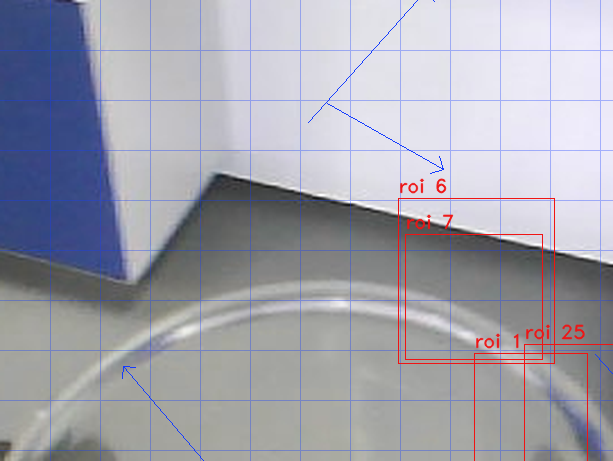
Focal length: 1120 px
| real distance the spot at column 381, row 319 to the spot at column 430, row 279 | 153 centimeters |
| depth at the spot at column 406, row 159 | 164 centimeters |
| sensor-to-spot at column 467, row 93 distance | 154 centimeters |
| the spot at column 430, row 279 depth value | 164 centimeters |
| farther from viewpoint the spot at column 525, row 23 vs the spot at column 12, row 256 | the spot at column 12, row 256 |
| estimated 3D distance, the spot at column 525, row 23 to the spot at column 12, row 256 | 82 centimeters |
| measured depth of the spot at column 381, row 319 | 12 centimeters |
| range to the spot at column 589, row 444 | 11 centimeters |
